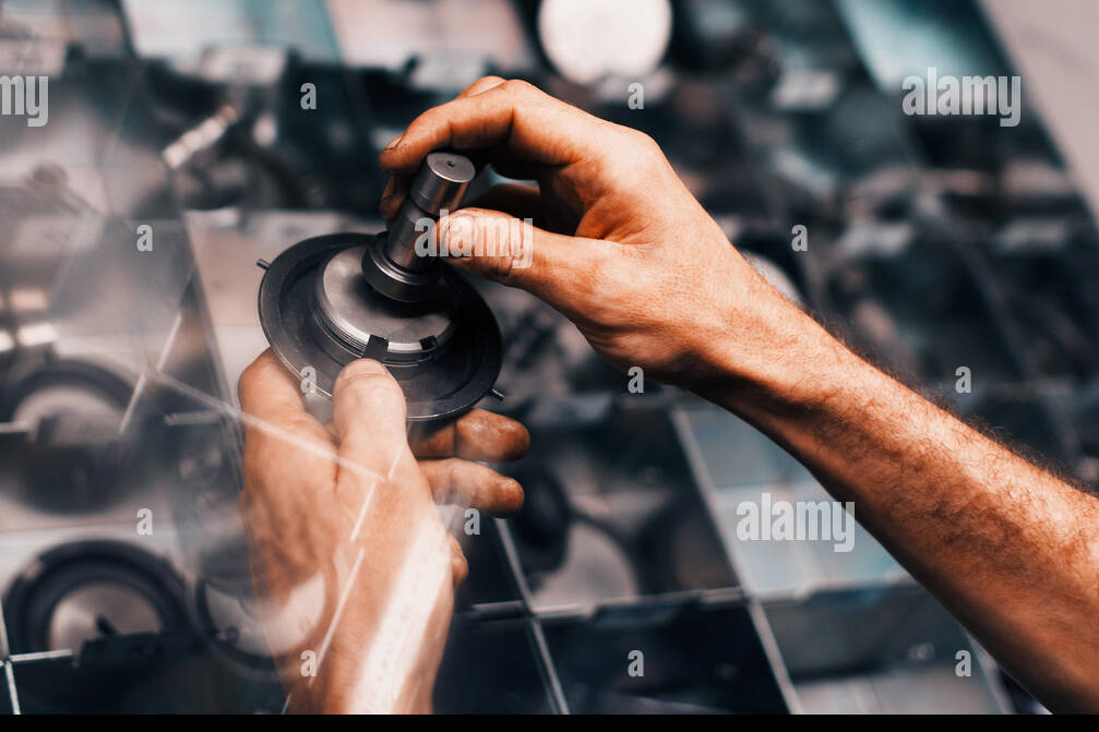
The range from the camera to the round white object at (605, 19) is thirty-seven inches.
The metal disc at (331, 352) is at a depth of twenty inches.
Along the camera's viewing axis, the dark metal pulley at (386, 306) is twenty inches out.
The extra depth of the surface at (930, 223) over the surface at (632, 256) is nineteen inches.
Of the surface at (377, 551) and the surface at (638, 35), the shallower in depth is the surface at (377, 551).
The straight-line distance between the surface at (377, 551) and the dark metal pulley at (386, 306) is three inches.
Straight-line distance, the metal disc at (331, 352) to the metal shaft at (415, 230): two inches.
